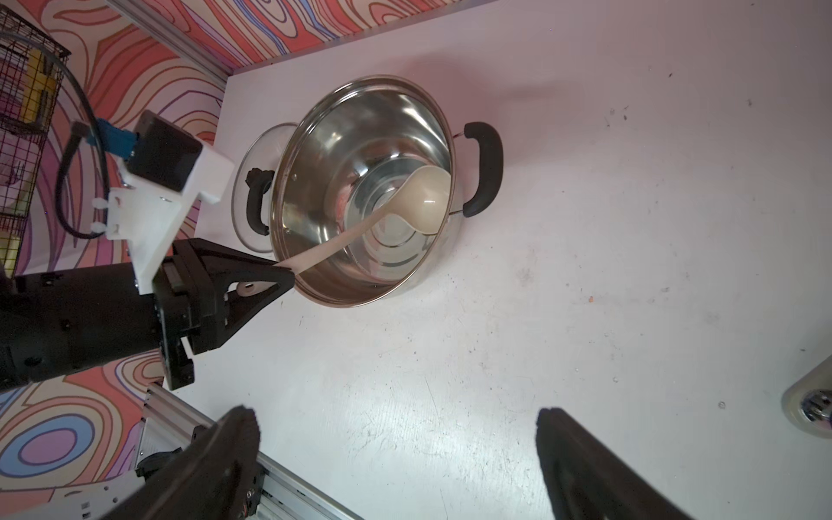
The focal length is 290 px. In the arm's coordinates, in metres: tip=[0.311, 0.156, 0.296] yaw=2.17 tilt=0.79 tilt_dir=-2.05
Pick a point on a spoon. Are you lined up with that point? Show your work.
Spoon: pixel (417, 201)
Spot straight below the gripper: (506, 354)
Gap right in the image: about -0.092 m
Gap up in the image: about 0.178 m
Image right, in the arm's axes = (cos(yaw), sin(yaw)) = (cos(2.17), sin(2.17)) = (-0.564, 0.826)
Image up, in the arm's axes = (-sin(yaw), cos(yaw)) = (-0.826, -0.564)
Move = gap right * image right + gap up * image up = -0.092 * (-0.564, 0.826) + 0.178 * (-0.826, -0.564) = (-0.095, -0.176) m
New position = tip + move = (0.311, 0.156) + (-0.095, -0.176) = (0.216, -0.020) m
Length of the move = sqrt((-0.095)^2 + (-0.176)^2) = 0.200 m
Lined up (within 0.02 m)? 0.200 >= 0.02, so no
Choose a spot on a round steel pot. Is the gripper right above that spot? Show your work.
Round steel pot: pixel (377, 131)
Spot straight below the gripper: (506, 354)
Gap right in the image: about -0.149 m
Gap up in the image: about 0.282 m
Image right, in the arm's axes = (cos(yaw), sin(yaw)) = (cos(2.17), sin(2.17)) = (-0.564, 0.826)
Image up, in the arm's axes = (-sin(yaw), cos(yaw)) = (-0.826, -0.564)
Move = gap right * image right + gap up * image up = -0.149 * (-0.564, 0.826) + 0.282 * (-0.826, -0.564) = (-0.149, -0.282) m
New position = tip + move = (0.311, 0.156) + (-0.149, -0.282) = (0.162, -0.126) m
Length of the move = sqrt((-0.149)^2 + (-0.282)^2) = 0.319 m
Lined up (within 0.02 m)? 0.319 >= 0.02, so no
